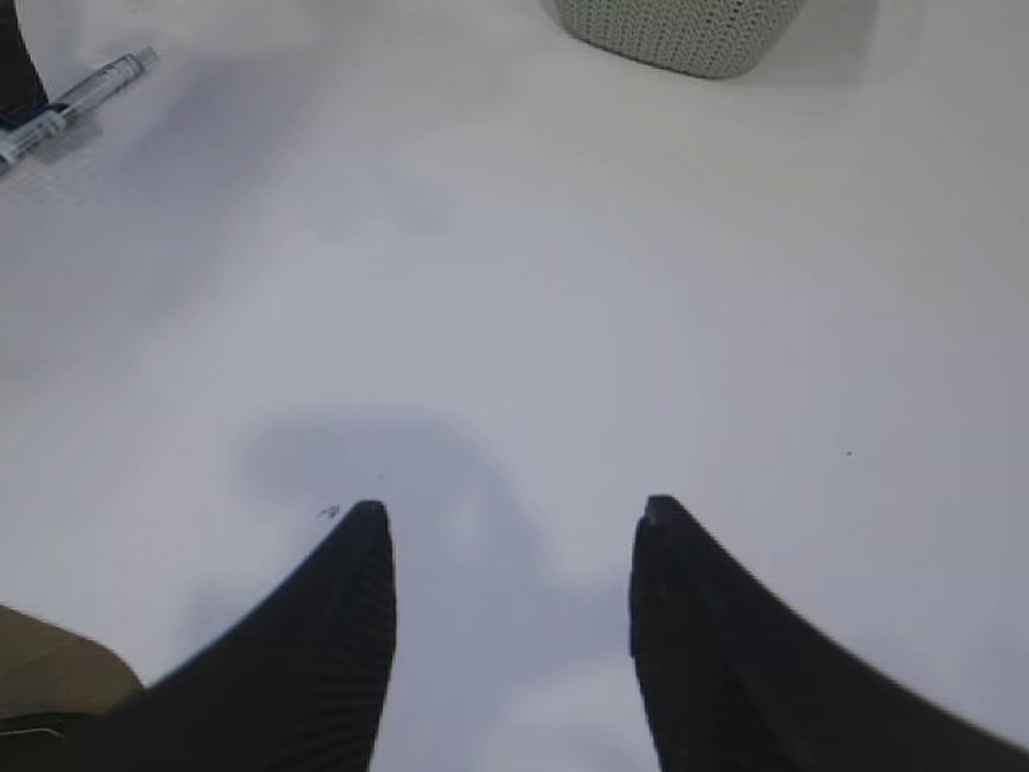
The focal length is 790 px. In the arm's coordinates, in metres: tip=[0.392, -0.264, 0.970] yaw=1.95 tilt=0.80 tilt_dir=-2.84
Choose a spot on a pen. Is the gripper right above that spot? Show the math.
Pen: pixel (79, 97)
Going straight down, the gripper lands at: (461, 608)
Gap right in the picture ~ -0.192 m
Gap up in the picture ~ 0.249 m
Picture right, in the arm's axes = (cos(yaw), sin(yaw)) = (cos(1.95), sin(1.95)) = (-0.370, 0.929)
Picture up, in the arm's axes = (-sin(yaw), cos(yaw)) = (-0.929, -0.370)
Move = gap right * picture right + gap up * picture up = -0.192 * (-0.370, 0.929) + 0.249 * (-0.929, -0.370) = (-0.160, -0.270) m
Goal = tip + move = (0.392, -0.264) + (-0.160, -0.270) = (0.232, -0.534) m
Length of the move = sqrt((-0.160)**2 + (-0.270)**2) = 0.314 m
Lined up (within 0.02 m)? 0.314 >= 0.02, so no
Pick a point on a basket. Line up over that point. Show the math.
Basket: pixel (676, 29)
Going straight down, the gripper lands at: (461, 608)
Gap right in the picture ~ 0.111 m
Gap up in the picture ~ 0.289 m
Picture right, in the arm's axes = (cos(yaw), sin(yaw)) = (cos(1.95), sin(1.95)) = (-0.370, 0.929)
Picture up, in the arm's axes = (-sin(yaw), cos(yaw)) = (-0.929, -0.370)
Move = gap right * picture right + gap up * picture up = 0.111 * (-0.370, 0.929) + 0.289 * (-0.929, -0.370) = (-0.310, -0.004) m
Goal = tip + move = (0.392, -0.264) + (-0.310, -0.004) = (0.082, -0.268) m
Length of the move = sqrt((-0.310)**2 + (-0.004)**2) = 0.310 m
Lined up before moving (within 0.02 m)? 0.310 >= 0.02, so no
